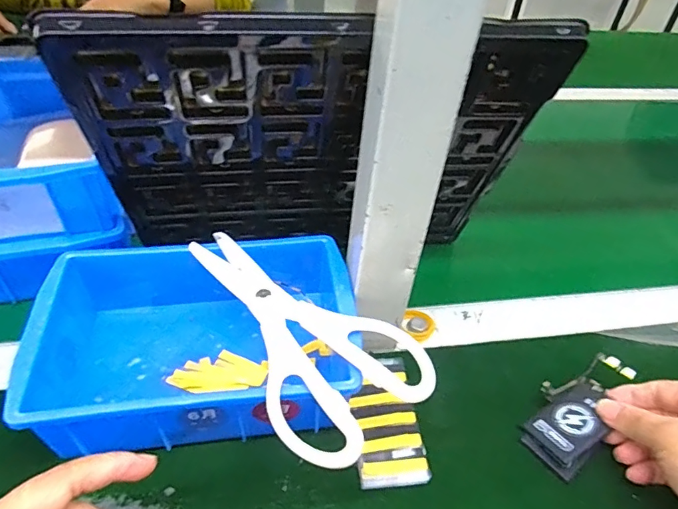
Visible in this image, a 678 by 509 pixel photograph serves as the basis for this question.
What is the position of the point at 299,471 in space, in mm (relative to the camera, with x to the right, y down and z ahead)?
(-25, 139, 306)

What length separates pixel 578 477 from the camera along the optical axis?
314 mm

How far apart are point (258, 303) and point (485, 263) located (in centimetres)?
58.0

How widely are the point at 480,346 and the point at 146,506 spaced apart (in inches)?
10.45

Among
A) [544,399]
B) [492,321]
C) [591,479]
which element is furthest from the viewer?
[492,321]

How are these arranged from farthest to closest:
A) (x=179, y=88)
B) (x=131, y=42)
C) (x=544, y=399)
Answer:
(x=544, y=399) > (x=179, y=88) > (x=131, y=42)

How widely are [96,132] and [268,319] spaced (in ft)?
0.502

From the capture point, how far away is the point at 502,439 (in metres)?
0.326

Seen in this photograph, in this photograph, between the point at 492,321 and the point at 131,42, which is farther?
the point at 492,321

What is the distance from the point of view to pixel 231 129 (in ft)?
1.050

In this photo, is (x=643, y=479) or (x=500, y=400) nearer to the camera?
(x=643, y=479)

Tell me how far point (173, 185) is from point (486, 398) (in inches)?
10.98

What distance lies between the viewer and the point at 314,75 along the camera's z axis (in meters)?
0.287

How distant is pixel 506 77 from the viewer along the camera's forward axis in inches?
11.95

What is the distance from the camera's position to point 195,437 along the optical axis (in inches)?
12.06

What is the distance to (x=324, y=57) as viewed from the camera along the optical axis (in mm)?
276

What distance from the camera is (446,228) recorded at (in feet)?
1.521

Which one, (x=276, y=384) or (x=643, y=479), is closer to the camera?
(x=276, y=384)

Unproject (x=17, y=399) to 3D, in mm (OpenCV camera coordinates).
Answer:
(-175, 79, 265)

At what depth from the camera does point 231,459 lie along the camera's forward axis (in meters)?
0.311

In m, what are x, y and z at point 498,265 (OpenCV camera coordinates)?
(0.271, 0.018, 0.815)

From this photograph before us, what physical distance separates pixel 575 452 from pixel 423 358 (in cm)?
12.8

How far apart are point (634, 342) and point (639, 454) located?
12.6cm
